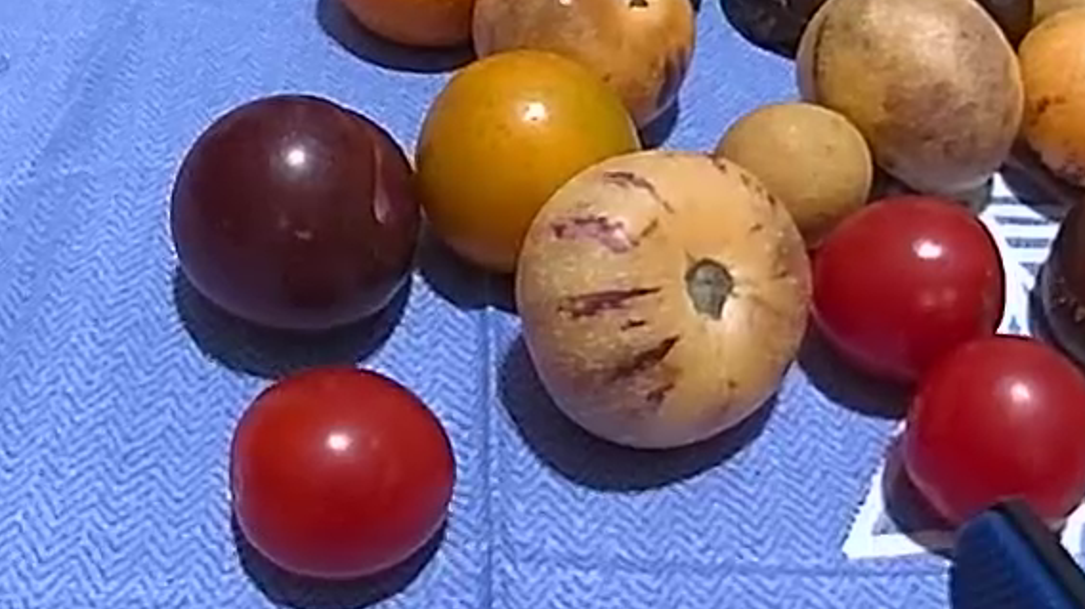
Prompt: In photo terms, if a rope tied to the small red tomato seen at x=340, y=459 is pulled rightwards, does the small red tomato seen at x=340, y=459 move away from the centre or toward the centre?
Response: toward the centre

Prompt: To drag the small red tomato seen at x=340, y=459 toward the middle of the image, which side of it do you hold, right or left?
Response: right

